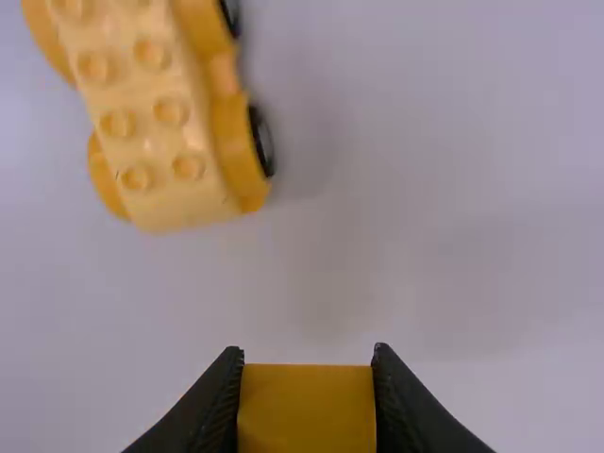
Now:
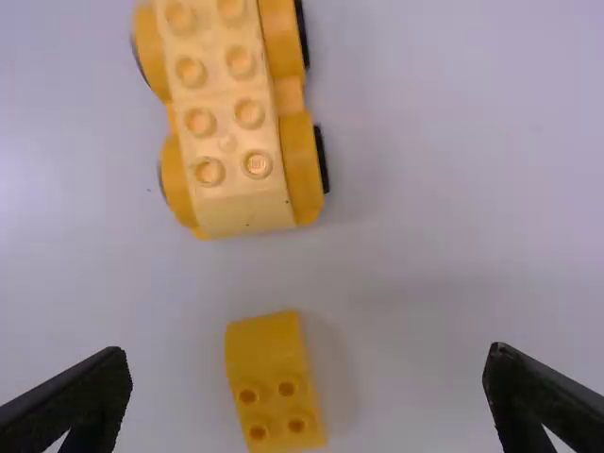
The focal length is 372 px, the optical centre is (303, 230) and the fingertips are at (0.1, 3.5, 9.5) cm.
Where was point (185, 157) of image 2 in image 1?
[109, 162]
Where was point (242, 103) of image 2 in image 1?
[160, 102]
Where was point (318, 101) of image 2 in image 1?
[255, 71]
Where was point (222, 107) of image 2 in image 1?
[139, 106]
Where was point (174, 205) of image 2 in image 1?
[108, 201]
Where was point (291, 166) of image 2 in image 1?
[226, 157]
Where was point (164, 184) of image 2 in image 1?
[95, 184]
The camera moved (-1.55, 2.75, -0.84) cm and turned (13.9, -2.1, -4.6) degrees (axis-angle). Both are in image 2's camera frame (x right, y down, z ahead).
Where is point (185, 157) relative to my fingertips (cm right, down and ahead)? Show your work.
Same point in image 1: (109, 162)
Lens distortion: small
Without the rotation = (109, 162) rotated by (-13.9, 2.1, 4.6) degrees = (132, 239)
Shift in y = 239 - 157 = 82 px
Pixels from centre = 239 - 230 = 9 px
Depth = (focal length * move down - pixels from centre * move ahead) / shift = (372 * 2.75 - 9 * (-0.84)) / 82 = (1023 - (-7.56)) / 82 = 1030.56 / 82 = 12.6 cm
Right of the camera = (x - centre x) * depth / focal length = (185 - 303) * 12.6 / 372 = -4.0 cm
Down from the camera = (y - centre y) * depth / focal length = (157 - 230) * 12.6 / 372 = -2.5 cm
From the fingertips = (right, down, depth) - fingertips = (-4.0, -2.5, 12.6) - (0.1, 3.5, 9.5) = (-4.1, -6.0, 3.1) cm
Would closing now pinch that exact spot? no
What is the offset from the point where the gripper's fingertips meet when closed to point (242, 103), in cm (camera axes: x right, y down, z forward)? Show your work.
Same point in image 1: (160, 102)
Lens distortion: small
Without the rotation = (160, 102) rotated by (-13.9, 2.1, 4.6) degrees = (189, 188)
Shift in y = 188 - 103 = 85 px
Pixels from centre = 188 - 230 = -42 px
Depth = (focal length * move down - pixels from centre * move ahead) / shift = (372 * 2.75 - (-42) * (-0.84)) / 85 = (1023 - 35.28) / 85 = 987.72 / 85 = 11.6 cm
Right of the camera = (x - centre x) * depth / focal length = (242 - 303) * 11.6 / 372 = -1.9 cm
Down from the camera = (y - centre y) * depth / focal length = (103 - 230) * 11.6 / 372 = -4.0 cm
From the fingertips = (right, down, depth) - fingertips = (-1.9, -4.0, 11.6) - (0.1, 3.5, 9.5) = (-2.0, -7.5, 2.1) cm
Would closing now pinch that exact spot? no
